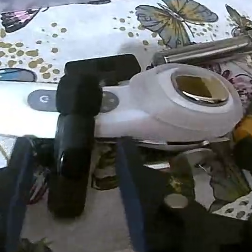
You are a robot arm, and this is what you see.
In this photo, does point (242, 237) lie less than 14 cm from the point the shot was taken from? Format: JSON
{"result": true}
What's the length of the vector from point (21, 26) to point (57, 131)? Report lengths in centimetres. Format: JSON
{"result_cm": 8.5}
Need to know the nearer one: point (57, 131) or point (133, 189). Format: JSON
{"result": "point (133, 189)"}
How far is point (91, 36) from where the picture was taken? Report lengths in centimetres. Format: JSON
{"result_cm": 17.7}
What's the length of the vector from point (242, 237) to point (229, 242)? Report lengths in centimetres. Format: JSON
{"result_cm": 0.5}
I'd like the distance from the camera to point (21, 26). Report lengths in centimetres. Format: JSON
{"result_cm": 16.4}
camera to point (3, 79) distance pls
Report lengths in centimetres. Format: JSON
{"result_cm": 14.6}
